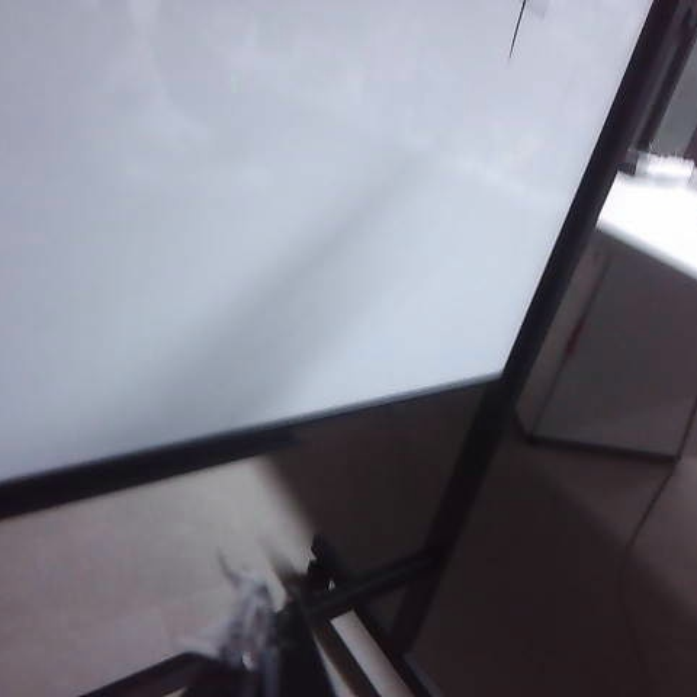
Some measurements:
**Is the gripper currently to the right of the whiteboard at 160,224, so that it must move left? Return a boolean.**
true

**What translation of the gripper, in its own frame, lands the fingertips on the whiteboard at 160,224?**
left by 119 millimetres / down by 69 millimetres / forward by 385 millimetres

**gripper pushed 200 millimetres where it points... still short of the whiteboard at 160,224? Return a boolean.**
true

